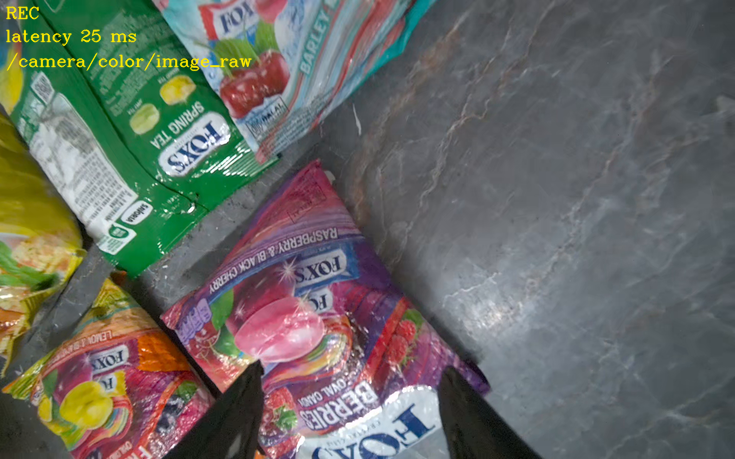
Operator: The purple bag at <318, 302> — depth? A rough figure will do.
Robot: 13 cm.
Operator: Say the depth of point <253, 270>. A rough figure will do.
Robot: 14 cm.
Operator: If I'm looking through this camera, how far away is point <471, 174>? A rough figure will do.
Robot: 13 cm.
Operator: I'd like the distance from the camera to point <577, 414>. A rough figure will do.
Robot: 14 cm.
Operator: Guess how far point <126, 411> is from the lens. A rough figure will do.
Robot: 17 cm.
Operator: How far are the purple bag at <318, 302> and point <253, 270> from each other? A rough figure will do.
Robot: 4 cm.
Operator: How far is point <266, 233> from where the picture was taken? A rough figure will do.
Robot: 14 cm.
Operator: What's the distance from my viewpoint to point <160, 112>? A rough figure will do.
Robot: 14 cm.
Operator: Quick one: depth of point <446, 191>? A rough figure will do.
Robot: 14 cm.
